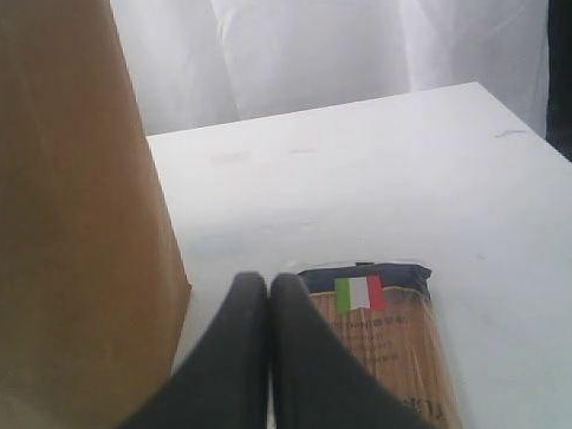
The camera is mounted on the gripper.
Q1. In terms of distance to the camera, which is greater: the packet at x=391, y=342 or the point at x=219, y=290?
A. the point at x=219, y=290 B. the packet at x=391, y=342
A1. A

Q2. depth from camera for the point at x=40, y=320
A. 18.8 inches B. 54.7 inches C. 11.0 inches D. 32.0 inches
A2. C

Q3. what is distance of the point at x=553, y=6 to the camera
A. 30.6 inches B. 9.2 inches C. 16.8 inches D. 56.0 inches
A3. A

Q4. farther from camera: the point at x=101, y=349 than the point at x=57, y=241?
A. Yes B. No
A4. A

Q5. How far away does the point at x=430, y=244 sit from the point where this was shot?
A. 34.4 inches B. 17.9 inches
A5. B

Q6. If I'm looking through this camera, how far away is the point at x=400, y=362?
A. 13.1 inches B. 23.8 inches C. 7.2 inches
A6. A

